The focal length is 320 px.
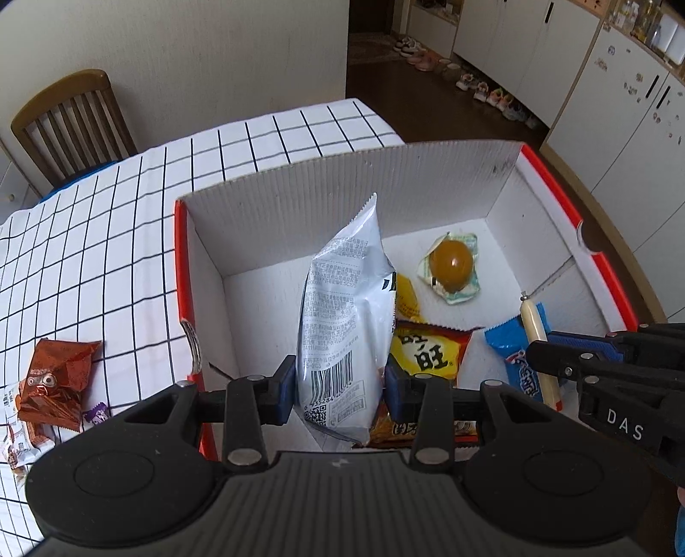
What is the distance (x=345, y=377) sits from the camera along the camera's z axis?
128 millimetres

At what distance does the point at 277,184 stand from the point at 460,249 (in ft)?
0.52

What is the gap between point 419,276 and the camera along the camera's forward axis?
27.2 cm

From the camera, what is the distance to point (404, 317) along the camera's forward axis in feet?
0.74

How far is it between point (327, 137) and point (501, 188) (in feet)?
0.70

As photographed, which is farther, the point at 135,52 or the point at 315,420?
the point at 135,52

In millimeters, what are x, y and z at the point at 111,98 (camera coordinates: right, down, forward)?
(-629, -521, 601)

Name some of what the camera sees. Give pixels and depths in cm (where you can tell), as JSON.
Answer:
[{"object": "white snack bag", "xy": [343, 309], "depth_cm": 14.2}, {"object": "wooden chair", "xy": [73, 120]}, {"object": "white cardboard box", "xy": [450, 180], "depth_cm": 24.7}, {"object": "brown foil snack pack", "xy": [56, 381]}, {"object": "small purple wrapper", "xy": [97, 414], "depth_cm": 20.4}]

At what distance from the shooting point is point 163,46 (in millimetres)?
642

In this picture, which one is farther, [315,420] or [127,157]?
[127,157]

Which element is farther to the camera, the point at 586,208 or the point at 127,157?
the point at 586,208

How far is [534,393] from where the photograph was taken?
0.664 ft

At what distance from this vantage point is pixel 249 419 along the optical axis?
76mm

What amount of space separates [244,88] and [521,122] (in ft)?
5.67

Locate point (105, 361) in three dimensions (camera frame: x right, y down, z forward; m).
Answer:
(-0.216, 0.069, 0.235)

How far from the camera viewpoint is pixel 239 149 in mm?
352

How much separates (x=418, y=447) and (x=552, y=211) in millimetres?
232

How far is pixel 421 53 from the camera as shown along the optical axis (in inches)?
74.53
